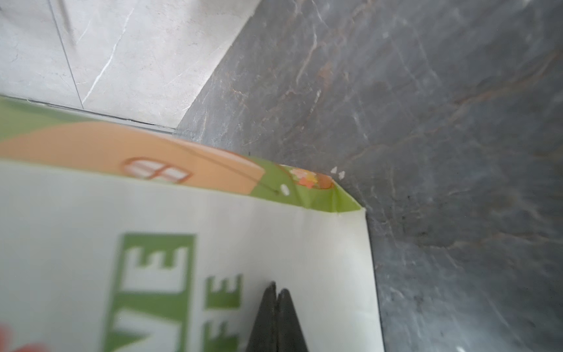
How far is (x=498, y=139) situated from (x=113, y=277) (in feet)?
0.48

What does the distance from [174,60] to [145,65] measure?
0.06m

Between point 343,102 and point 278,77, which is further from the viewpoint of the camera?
point 278,77

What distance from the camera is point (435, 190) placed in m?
0.11

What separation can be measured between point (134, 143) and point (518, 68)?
0.502 feet

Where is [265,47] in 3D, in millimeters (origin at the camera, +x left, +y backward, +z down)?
(18, -246, -136)

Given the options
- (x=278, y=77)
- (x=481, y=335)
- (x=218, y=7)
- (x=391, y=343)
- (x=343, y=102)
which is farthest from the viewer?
(x=218, y=7)

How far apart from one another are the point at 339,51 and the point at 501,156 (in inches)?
4.50

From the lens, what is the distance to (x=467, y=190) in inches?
3.82

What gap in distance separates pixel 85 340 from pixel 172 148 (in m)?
0.07

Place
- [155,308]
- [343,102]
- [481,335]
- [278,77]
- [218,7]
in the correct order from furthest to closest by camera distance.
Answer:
1. [218,7]
2. [278,77]
3. [343,102]
4. [481,335]
5. [155,308]

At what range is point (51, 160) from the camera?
2.65 inches

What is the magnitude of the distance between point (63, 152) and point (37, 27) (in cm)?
45.4

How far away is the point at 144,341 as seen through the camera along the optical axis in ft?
0.22

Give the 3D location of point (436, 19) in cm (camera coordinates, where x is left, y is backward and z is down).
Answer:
(-7.7, -11.0, -7.3)

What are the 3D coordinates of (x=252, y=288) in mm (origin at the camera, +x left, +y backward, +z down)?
(12, -89, 42)

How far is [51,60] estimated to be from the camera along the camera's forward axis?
40.4cm

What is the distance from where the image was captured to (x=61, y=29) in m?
0.34

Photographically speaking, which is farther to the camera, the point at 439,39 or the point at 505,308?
the point at 439,39

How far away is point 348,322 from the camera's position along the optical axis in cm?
11.8

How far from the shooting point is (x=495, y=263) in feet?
0.29

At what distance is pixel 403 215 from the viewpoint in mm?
118

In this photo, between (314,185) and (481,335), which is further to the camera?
(314,185)
